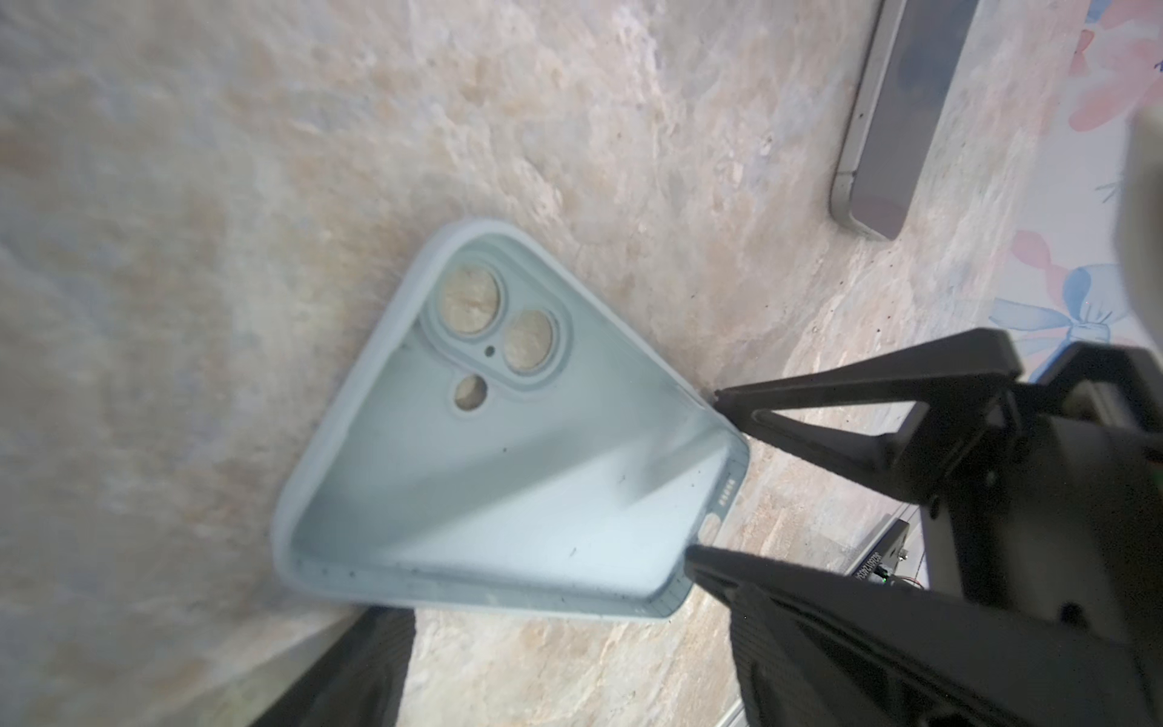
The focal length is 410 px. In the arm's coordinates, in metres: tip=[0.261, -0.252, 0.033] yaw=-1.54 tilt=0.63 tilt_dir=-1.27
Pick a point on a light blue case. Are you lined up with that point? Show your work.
Light blue case: pixel (539, 503)
Going straight down, the gripper lands at: (517, 548)
Error right in the image ≈ 0.007 m
Error up in the image ≈ 0.011 m
Image right, in the arm's axes = (cos(yaw), sin(yaw)) = (cos(-1.54), sin(-1.54)) = (0.031, -1.000)
Image up, in the arm's axes = (-sin(yaw), cos(yaw)) = (1.000, 0.031)
Move = error right × image right + error up × image up = 0.007 × (0.031, -1.000) + 0.011 × (1.000, 0.031) = (0.011, -0.007) m
New position = tip + move = (0.261, -0.252) + (0.011, -0.007) = (0.272, -0.259) m
Distance to move = √(0.011² + (-0.007)²) = 0.013 m
Lined up (within 0.02 m)? 0.013 < 0.02, so yes
